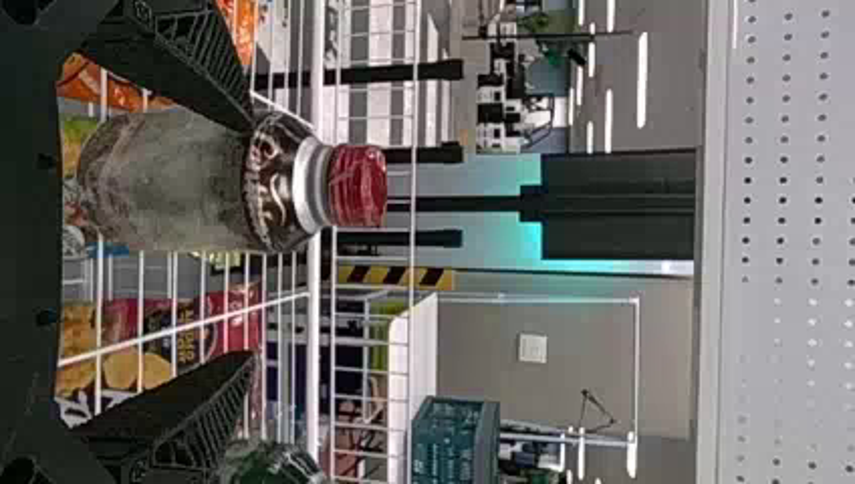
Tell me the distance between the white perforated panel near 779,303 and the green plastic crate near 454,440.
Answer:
1018 mm
